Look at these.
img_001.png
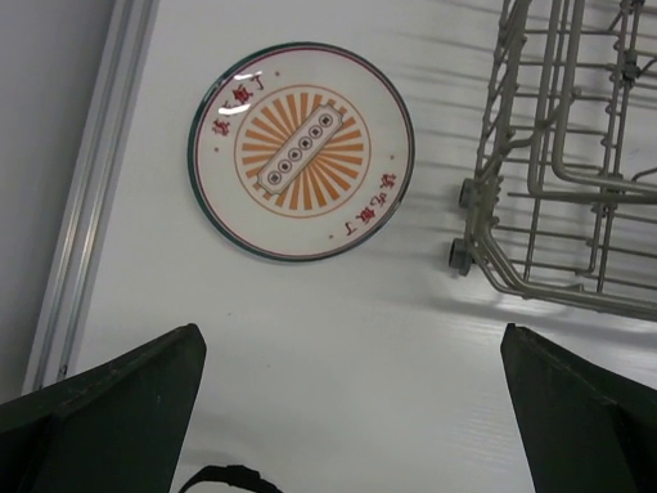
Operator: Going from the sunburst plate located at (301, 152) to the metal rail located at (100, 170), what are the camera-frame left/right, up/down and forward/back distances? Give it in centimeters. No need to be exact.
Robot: left 19 cm, down 1 cm and forward 2 cm
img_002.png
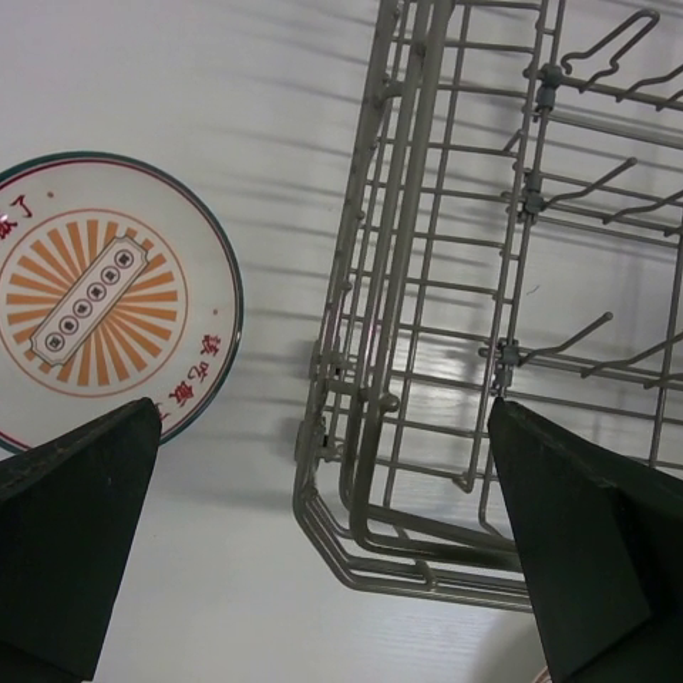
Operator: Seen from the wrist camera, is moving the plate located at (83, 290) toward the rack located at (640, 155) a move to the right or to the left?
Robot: right
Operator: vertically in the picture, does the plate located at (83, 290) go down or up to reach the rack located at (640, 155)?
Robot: up
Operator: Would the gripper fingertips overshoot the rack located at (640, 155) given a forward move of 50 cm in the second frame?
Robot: yes
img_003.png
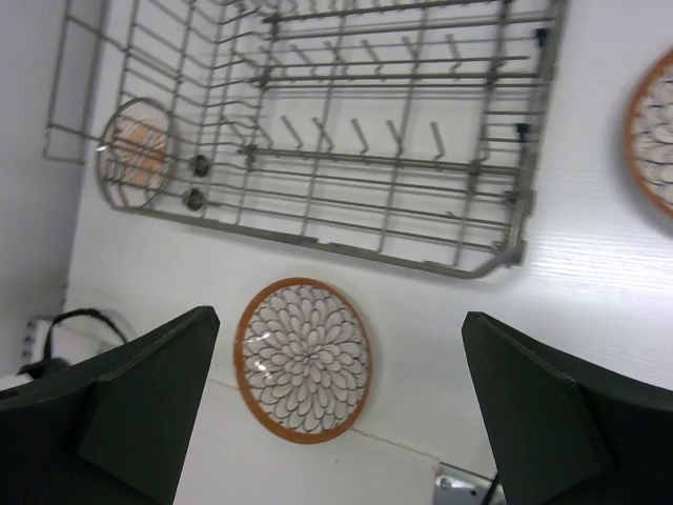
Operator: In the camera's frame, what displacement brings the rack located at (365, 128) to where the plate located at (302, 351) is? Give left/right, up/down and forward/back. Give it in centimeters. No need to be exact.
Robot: left 8 cm, down 29 cm and forward 3 cm
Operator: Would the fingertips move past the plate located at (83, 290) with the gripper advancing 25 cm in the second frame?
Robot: yes
